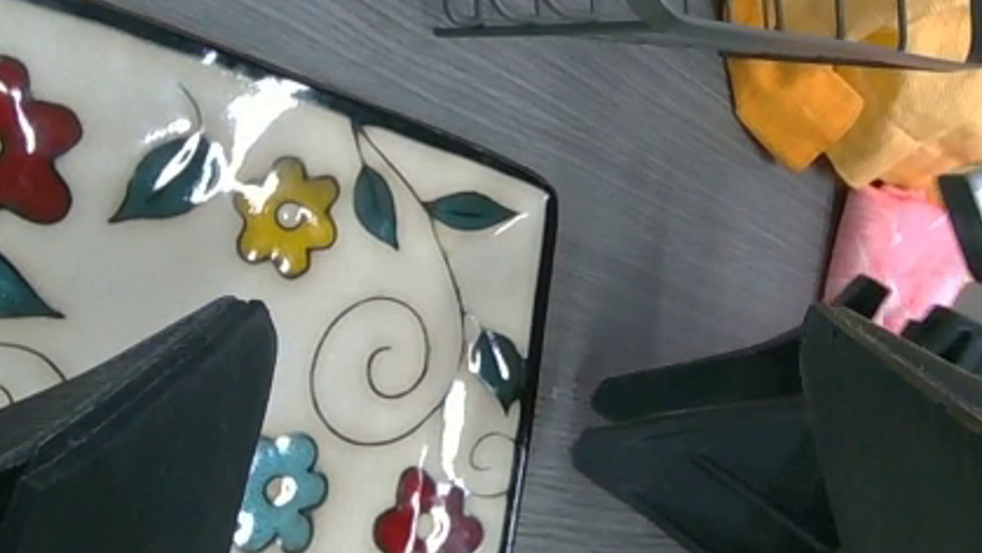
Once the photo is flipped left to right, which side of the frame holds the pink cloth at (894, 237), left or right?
left
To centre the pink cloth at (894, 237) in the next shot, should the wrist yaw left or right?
right
